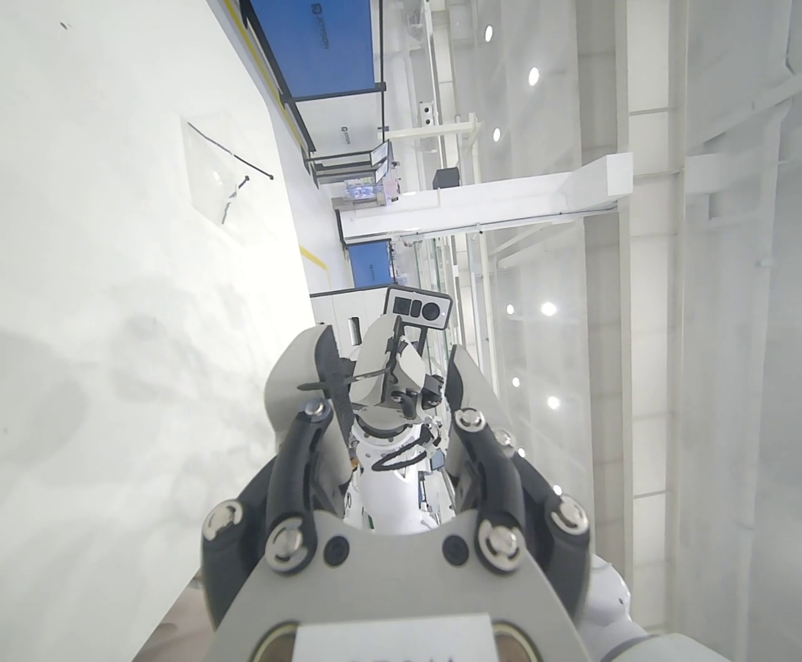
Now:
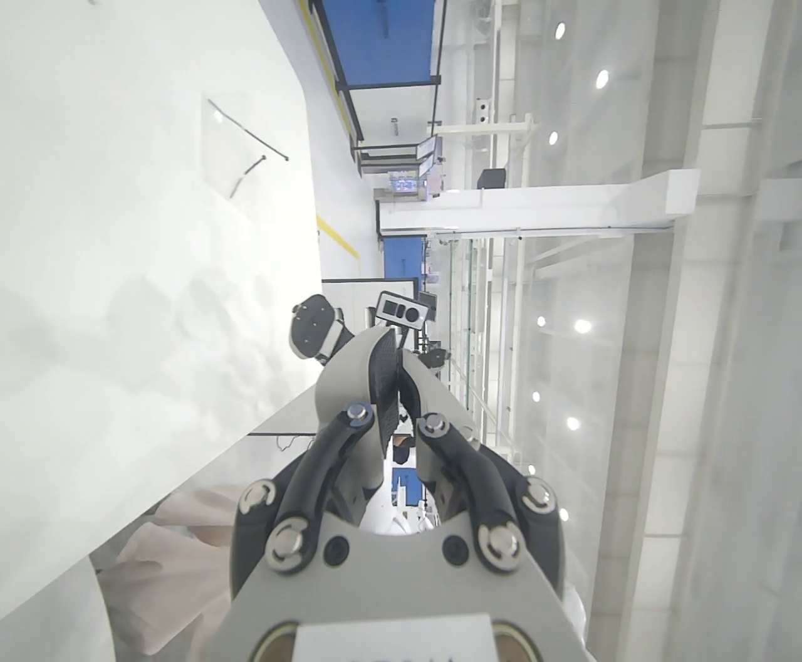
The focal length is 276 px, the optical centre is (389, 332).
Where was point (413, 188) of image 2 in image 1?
[371, 194]
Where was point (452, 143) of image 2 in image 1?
[401, 147]
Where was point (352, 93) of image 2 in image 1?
[299, 104]
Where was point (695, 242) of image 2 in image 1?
[636, 219]
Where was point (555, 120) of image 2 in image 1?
[496, 117]
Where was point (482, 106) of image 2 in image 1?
[426, 109]
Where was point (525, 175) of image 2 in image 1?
[477, 171]
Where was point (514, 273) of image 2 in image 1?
[479, 266]
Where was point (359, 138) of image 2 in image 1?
[311, 149]
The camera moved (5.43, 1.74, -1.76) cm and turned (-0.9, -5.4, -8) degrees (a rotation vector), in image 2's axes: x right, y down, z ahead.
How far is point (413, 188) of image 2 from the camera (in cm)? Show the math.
Match in image 1: (371, 194)
Lens distortion: small
Without the rotation = (371, 194) rotated by (0.9, 5.4, 8) degrees = (417, 189)
Parallax in x = 417 - 413 = 4 px, too small to triangulate
Depth ≈ 286.7 cm
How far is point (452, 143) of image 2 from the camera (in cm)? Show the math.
Match in image 1: (401, 147)
Lens distortion: small
Without the rotation = (401, 147) rotated by (0.9, 5.4, 8) degrees = (454, 144)
Parallax in x = 454 - 452 = 2 px, too small to triangulate
Depth ≈ 360.2 cm
